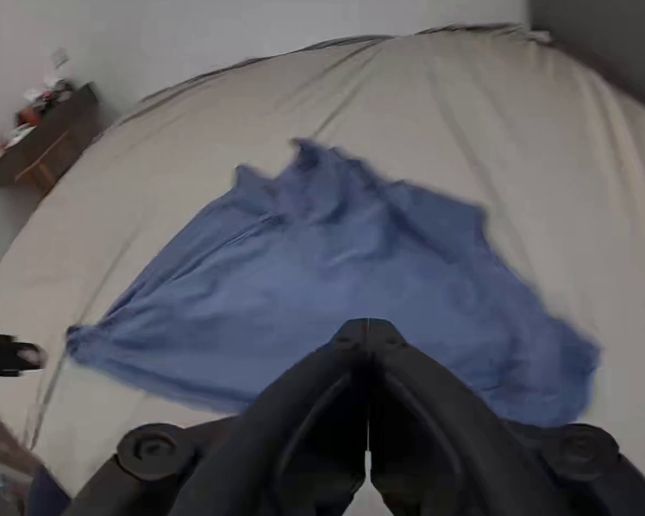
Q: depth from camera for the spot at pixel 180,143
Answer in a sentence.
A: In this image, the depth of the spot at pixel 180,143 is roughly 0.766 m.
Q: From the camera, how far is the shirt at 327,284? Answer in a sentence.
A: In camera coordinates, the shirt at 327,284 has a depth of 0.363 m.
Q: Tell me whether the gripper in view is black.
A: Yes, the gripper is black.
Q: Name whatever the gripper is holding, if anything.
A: Nothing; its jaws are closed and empty.
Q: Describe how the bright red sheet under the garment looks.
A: The sheet is beige, not red, and slightly wrinkled.
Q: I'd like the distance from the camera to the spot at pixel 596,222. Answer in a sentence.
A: Looking through the camera, the spot at pixel 596,222 is about 0.289 m away.
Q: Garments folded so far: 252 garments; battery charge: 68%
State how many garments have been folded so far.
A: So far, 252 garments have been folded.
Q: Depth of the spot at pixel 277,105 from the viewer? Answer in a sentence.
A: Measured from the camera, the spot at pixel 277,105 is 0.743 m away.
